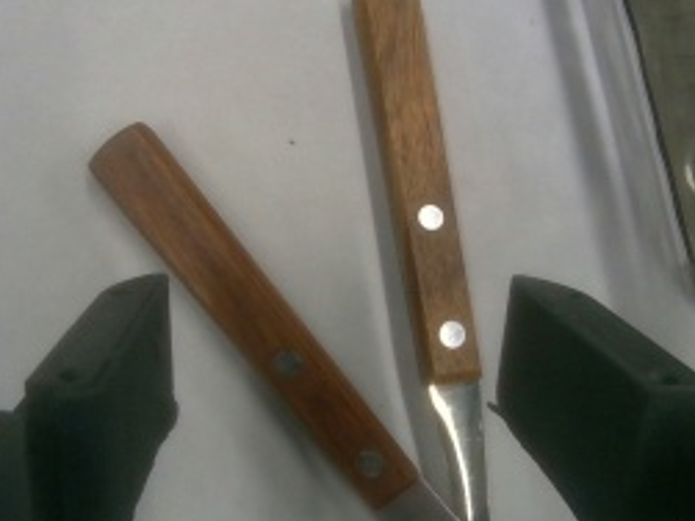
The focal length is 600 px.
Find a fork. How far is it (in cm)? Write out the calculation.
Position in the image: (416, 178)
Edge pixels: (404, 272), (464, 262)
Size in pixels = √((464 - 404)² + (272 - 262)²) = 61 px
Actual size ≈ 1.4 cm
Depth = focal length × actual size / size in pixels = 600 × 1.4 / 61 = 13.8 cm
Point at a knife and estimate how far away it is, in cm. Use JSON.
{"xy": [278, 358], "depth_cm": 12.8}
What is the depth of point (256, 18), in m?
0.15
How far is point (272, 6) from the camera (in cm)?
15.3
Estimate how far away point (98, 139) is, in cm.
14.1
